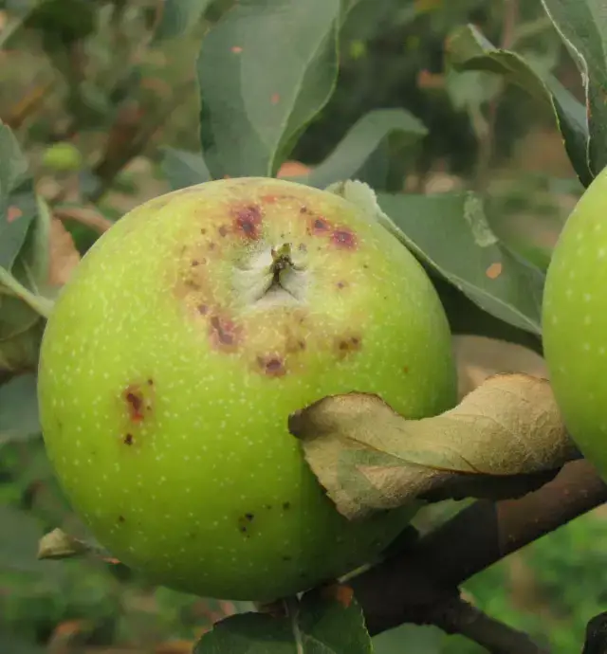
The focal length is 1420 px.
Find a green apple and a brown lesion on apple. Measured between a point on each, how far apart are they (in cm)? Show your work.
Green apple: pixel (232, 380), depth ≈ 22.1 cm
Brown lesion on apple: pixel (137, 406), depth ≈ 22.4 cm
Difference across the image ≈ 1.6 cm
Depth difference = 22.4 - 22.1 = 0.3 cm
Total distance = sqrt(difference across the image^2 + depth difference^2) = sqrt(1.6^2 + 0.3^2) = 1.6 cm
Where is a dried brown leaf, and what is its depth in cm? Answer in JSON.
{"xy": [434, 447], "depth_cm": 22.2}
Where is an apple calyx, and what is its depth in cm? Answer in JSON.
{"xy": [272, 278], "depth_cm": 23.1}
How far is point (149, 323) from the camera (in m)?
0.225
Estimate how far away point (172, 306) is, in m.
0.225
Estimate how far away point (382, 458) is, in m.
0.222
